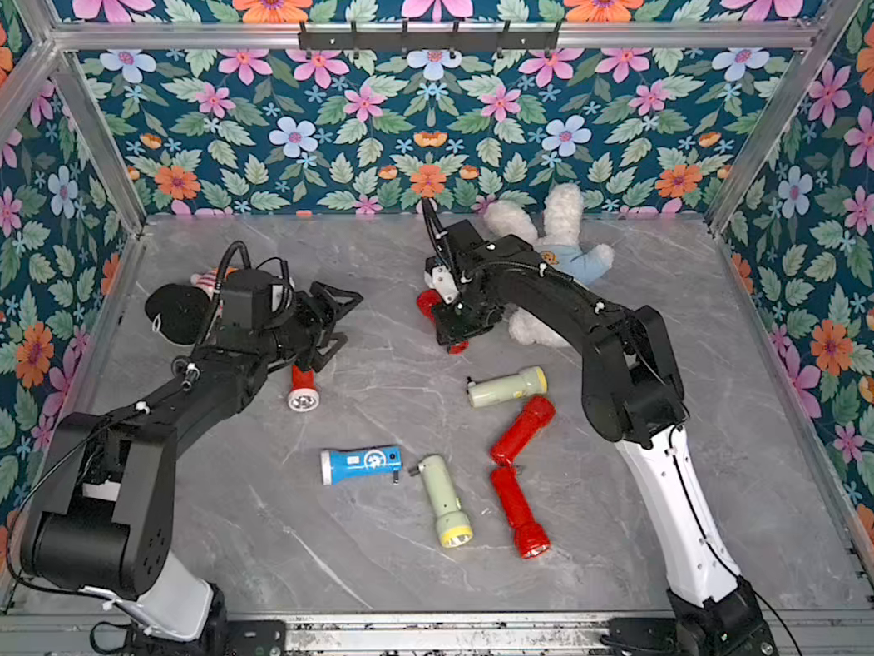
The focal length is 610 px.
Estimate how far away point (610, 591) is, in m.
0.803
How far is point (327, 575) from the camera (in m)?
0.814
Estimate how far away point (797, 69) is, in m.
0.986
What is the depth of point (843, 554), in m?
0.836
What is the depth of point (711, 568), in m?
0.653
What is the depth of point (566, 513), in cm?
86.3
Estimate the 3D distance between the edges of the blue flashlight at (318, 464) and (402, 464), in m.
0.120
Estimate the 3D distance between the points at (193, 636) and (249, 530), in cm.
22.8
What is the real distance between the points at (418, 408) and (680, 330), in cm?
47.9
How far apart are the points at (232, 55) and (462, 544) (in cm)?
82.4
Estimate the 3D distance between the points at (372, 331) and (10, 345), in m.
0.551
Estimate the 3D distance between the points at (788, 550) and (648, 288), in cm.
47.5
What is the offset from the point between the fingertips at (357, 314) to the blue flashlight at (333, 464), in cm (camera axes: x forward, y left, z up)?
-4.0, 3.0, -20.9
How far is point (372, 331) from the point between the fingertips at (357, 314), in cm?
16.0
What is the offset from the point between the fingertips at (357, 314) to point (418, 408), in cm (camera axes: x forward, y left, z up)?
6.6, -9.4, -15.4
